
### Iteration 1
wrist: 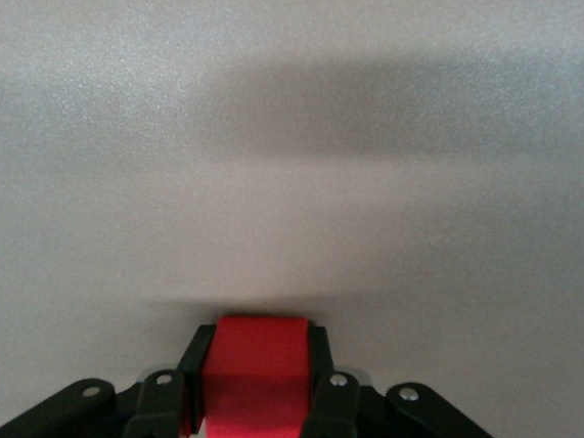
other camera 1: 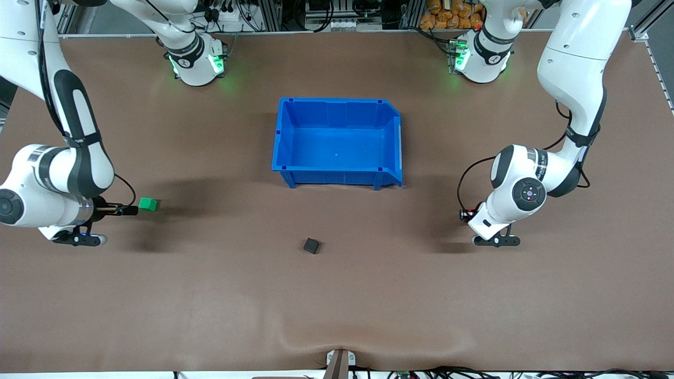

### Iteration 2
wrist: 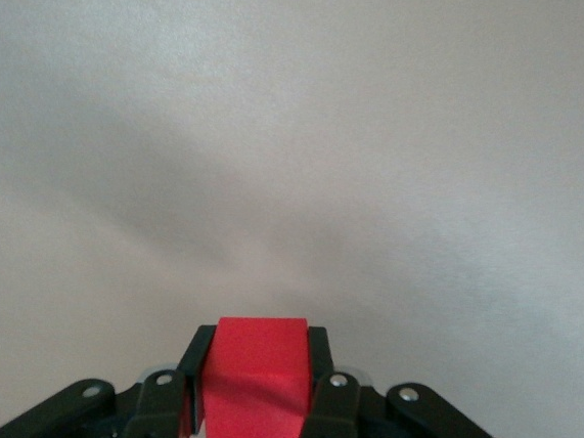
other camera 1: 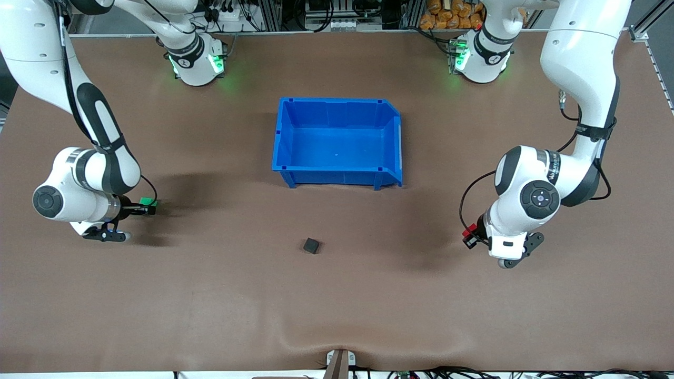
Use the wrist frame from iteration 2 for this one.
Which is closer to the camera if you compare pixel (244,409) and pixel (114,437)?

pixel (114,437)

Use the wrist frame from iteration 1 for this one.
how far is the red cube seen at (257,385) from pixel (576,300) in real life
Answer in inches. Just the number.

4.8

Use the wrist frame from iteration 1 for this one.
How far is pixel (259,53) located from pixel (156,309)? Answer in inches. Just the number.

4.0

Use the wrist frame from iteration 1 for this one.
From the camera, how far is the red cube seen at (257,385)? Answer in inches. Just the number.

5.0

